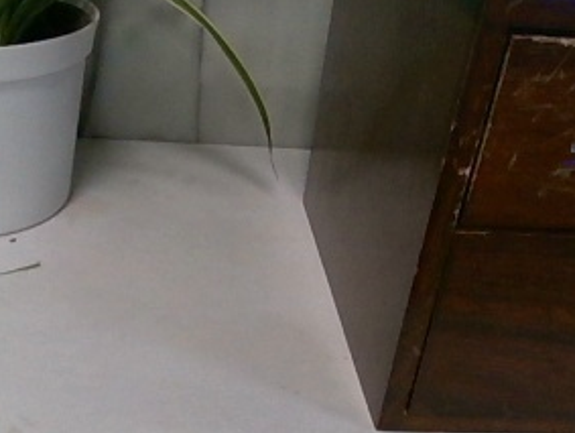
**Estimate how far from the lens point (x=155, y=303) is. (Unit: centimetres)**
I'd say 49.1 cm.

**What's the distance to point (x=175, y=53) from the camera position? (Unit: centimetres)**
The camera is 65.9 cm from point (x=175, y=53).

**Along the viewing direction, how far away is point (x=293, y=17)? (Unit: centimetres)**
Depth: 64.9 cm.

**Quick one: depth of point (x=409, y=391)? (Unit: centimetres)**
Depth: 39.4 cm.

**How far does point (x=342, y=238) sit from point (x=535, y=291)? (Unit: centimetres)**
About 15.3 cm apart.

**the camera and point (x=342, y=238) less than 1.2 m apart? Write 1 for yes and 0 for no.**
1

